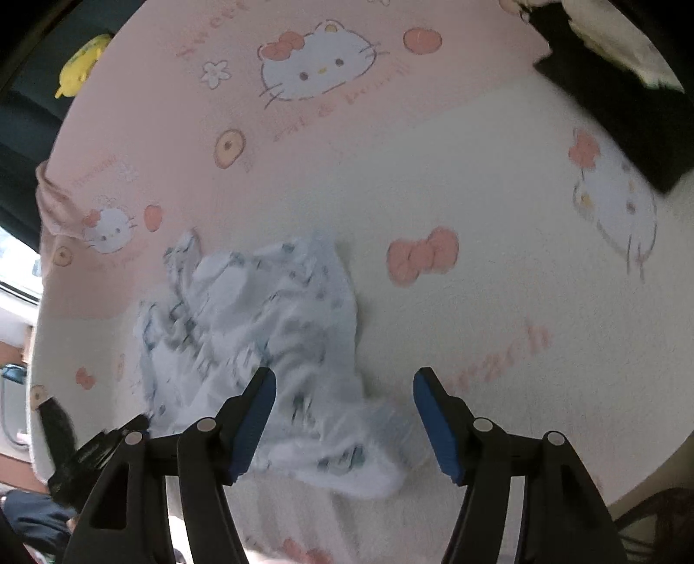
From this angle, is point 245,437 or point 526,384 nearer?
point 245,437

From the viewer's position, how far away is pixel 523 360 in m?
0.139

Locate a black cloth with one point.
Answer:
(607, 100)

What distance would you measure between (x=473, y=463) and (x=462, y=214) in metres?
0.172

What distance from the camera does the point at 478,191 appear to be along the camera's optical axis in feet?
0.594

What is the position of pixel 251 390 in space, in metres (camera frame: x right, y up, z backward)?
(-0.037, -0.038, -0.095)

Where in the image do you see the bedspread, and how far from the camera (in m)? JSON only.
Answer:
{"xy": [433, 173], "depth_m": 0.202}

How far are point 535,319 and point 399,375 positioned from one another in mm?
100

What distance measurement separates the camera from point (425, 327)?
17.4cm

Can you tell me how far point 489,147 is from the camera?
18.5 cm

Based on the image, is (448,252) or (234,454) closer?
(234,454)

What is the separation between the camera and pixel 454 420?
0.077m

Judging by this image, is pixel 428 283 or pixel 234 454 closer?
pixel 234 454

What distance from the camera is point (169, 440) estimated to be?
6.6cm

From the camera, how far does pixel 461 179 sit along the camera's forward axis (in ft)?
0.623

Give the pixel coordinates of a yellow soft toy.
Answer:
(82, 60)

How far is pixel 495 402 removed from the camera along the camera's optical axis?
139 mm

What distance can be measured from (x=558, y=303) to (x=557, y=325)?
1.5 cm

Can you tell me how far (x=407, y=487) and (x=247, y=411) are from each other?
0.440 feet

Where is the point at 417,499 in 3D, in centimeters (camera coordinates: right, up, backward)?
(4.9, -14.0, -13.8)
